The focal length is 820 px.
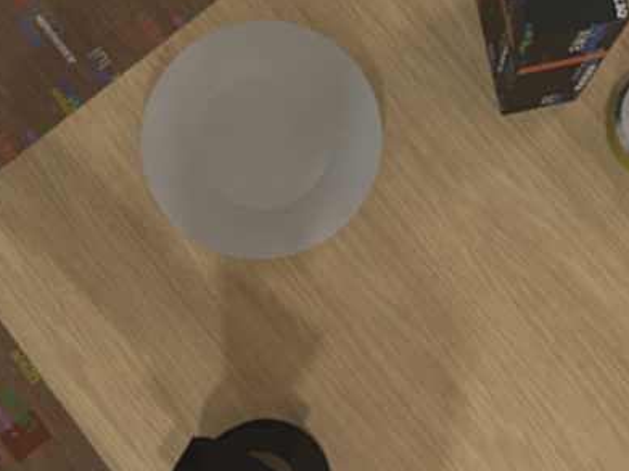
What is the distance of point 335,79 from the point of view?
2.125 feet

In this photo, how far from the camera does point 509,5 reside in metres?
0.526

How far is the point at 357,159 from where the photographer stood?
25.05 inches

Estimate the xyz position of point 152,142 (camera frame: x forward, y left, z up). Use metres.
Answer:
(0.655, 0.127, 0.073)

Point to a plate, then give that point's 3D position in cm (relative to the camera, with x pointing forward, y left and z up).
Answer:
(261, 139), at (65.6, 4.2, 7.6)

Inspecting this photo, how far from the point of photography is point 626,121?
0.593 metres

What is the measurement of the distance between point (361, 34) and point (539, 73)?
170mm

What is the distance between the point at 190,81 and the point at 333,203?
0.494 feet

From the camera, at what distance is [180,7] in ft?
5.299

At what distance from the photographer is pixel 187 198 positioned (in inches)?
25.54

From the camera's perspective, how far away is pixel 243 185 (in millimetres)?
652

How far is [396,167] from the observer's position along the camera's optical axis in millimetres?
644

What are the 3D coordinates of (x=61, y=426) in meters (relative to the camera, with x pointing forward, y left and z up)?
(1.532, 0.466, -0.355)
